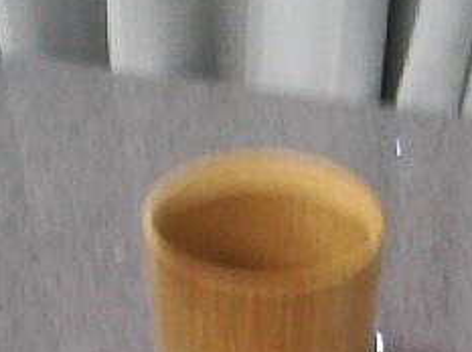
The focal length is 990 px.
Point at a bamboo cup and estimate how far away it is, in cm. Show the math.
Location: (264, 237)
Endpoints: (156, 333), (369, 333)
Span in pixels = 369 - 156 = 213 px
Real span ≈ 7.4 cm
Depth = focal length × real span / span in pixels = 990 × 7.4 / 213 = 34.4 cm
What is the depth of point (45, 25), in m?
0.688
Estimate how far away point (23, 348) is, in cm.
46.6
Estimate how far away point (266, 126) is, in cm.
62.2
